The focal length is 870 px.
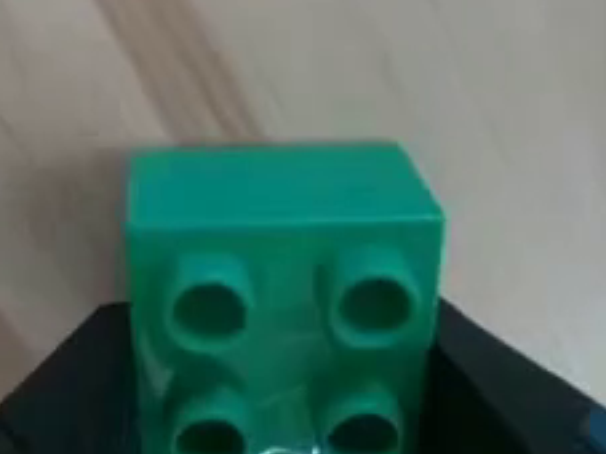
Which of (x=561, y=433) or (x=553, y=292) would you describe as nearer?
(x=561, y=433)

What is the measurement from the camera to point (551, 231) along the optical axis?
11.0cm

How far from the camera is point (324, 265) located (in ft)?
0.273

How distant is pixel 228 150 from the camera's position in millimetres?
97

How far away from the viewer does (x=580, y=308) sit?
116 mm

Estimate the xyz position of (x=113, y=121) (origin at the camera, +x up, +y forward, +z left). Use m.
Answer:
(0.012, 0.097, 0.022)

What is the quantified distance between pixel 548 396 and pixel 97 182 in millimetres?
53

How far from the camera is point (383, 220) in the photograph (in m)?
0.083

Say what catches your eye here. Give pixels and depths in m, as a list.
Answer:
- green block (281, 375): 0.088 m

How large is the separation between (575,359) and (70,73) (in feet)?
0.244

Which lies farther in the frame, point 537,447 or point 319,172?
point 319,172

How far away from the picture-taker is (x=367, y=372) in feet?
0.295

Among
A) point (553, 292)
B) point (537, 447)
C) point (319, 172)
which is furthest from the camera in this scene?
point (553, 292)

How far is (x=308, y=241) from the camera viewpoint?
8.2cm

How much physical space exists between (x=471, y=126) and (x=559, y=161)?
0.012 m

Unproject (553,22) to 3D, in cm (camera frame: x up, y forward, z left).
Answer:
(2.2, 9.7, -2.6)

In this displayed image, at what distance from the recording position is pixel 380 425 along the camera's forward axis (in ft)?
0.297
